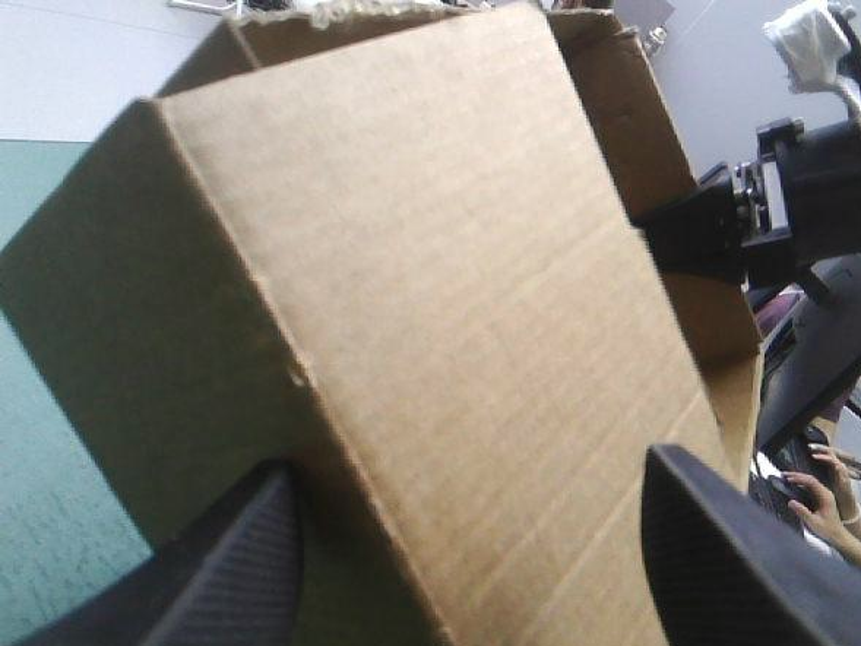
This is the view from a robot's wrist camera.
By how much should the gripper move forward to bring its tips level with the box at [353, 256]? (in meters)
approx. 0.018 m

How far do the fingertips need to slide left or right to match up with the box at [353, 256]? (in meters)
left: 0.020 m

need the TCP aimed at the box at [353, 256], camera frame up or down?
up

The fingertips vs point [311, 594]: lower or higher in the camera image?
higher

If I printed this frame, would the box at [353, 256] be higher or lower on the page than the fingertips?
higher

